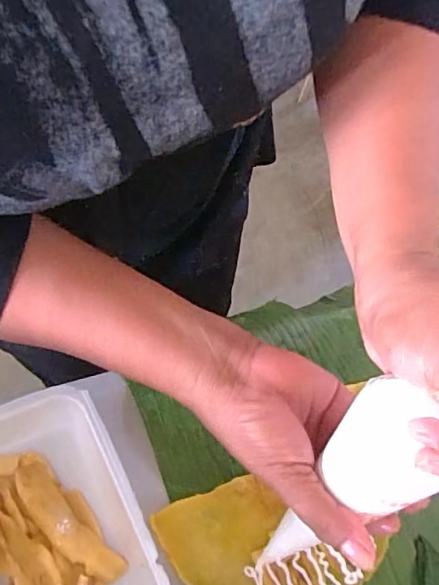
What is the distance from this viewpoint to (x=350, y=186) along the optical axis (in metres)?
0.298

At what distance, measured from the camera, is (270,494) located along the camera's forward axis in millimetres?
349

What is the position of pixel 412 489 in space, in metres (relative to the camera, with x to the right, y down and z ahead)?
(0.088, 0.092, 0.237)

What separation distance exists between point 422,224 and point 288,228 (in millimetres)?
1244

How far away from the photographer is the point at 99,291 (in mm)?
286

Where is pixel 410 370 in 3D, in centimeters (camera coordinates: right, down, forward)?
(7.7, 3.3, 21.6)

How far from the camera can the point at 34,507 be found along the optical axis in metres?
0.316

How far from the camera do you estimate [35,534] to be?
0.996 ft

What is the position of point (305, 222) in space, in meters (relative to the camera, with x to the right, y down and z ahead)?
(0.236, -0.189, 1.504)

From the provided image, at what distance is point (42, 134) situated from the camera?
0.659 feet

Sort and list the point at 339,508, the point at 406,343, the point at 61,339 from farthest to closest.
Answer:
the point at 61,339
the point at 339,508
the point at 406,343

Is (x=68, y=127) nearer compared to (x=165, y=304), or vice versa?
(x=68, y=127)

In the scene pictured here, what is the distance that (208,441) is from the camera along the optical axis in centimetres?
37.1

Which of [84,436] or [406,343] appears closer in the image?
[406,343]

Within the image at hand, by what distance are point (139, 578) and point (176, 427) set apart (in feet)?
0.348

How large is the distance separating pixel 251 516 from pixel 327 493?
0.105 metres

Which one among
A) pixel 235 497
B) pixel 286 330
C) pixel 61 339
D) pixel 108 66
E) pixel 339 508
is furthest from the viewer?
pixel 286 330

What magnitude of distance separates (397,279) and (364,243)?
37 mm

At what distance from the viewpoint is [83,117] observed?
205mm

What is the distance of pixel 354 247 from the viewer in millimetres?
285

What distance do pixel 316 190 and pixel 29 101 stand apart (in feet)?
4.646

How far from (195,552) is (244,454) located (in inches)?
4.29

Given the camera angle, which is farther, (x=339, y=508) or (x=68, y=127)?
(x=339, y=508)
